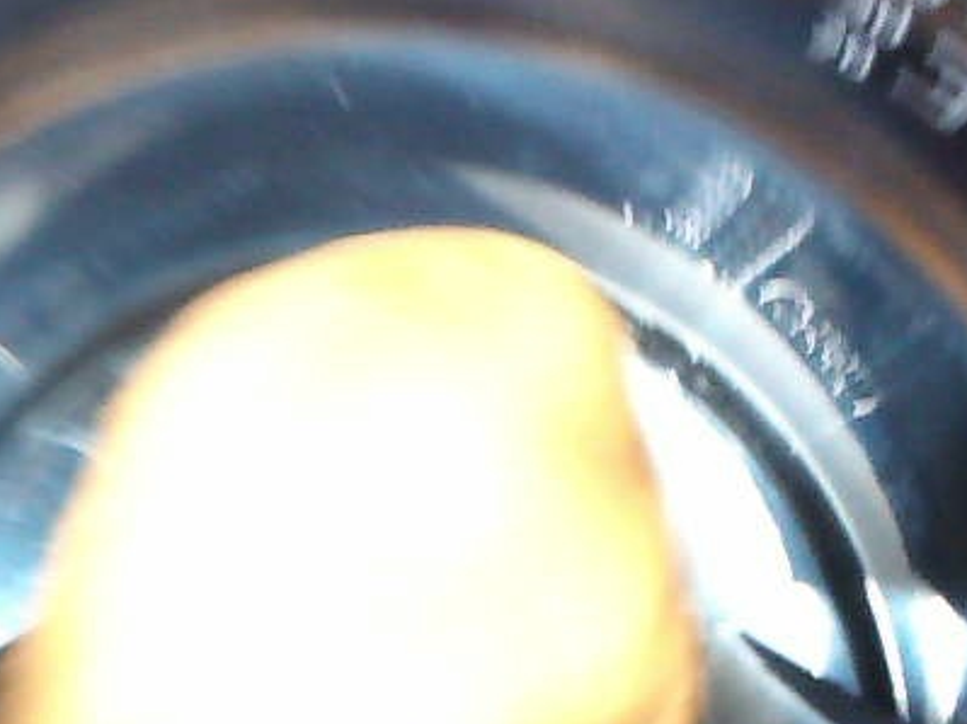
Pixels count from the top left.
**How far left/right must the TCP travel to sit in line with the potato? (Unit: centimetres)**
0.4 centimeters left

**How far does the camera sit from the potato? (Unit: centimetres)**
8.2 centimeters

